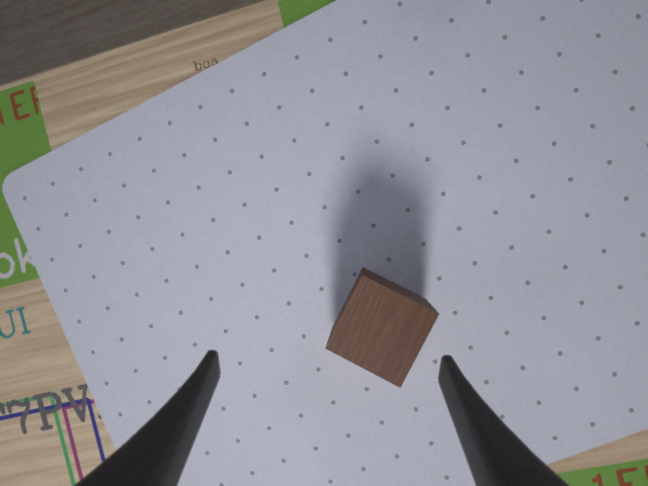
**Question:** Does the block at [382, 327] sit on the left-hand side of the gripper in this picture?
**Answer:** no

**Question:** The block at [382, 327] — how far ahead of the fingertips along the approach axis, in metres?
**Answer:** 0.051 m

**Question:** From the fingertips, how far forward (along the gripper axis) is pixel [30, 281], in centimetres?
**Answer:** 10.8 cm

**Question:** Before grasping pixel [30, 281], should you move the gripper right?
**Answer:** no

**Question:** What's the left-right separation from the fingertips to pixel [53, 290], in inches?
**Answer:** left by 6.7 in

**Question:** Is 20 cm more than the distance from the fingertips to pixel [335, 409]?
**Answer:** yes

